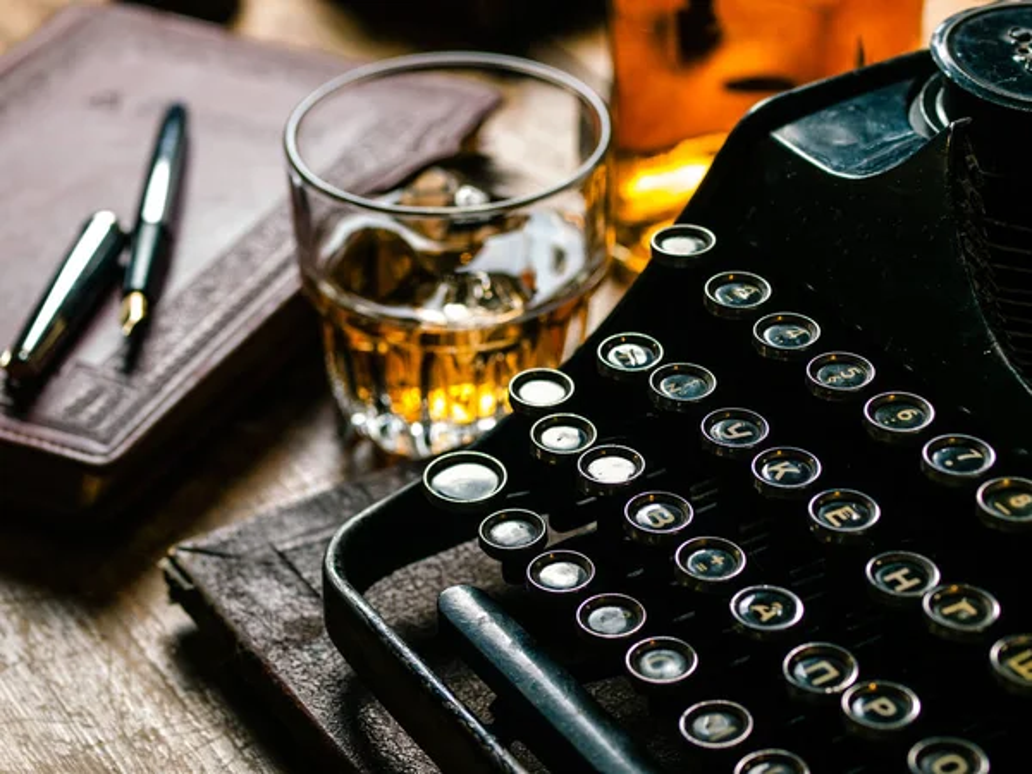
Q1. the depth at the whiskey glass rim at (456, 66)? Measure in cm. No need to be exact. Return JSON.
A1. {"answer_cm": 65}

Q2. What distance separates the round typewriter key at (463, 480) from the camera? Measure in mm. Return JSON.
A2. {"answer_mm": 549}

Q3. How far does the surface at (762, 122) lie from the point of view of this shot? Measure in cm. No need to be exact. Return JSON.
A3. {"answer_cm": 56}

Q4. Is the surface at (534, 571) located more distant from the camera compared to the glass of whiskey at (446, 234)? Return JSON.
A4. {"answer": false}

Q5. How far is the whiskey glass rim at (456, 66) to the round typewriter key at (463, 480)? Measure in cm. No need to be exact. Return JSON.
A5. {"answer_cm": 15}

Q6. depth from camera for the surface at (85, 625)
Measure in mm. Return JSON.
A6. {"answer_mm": 585}

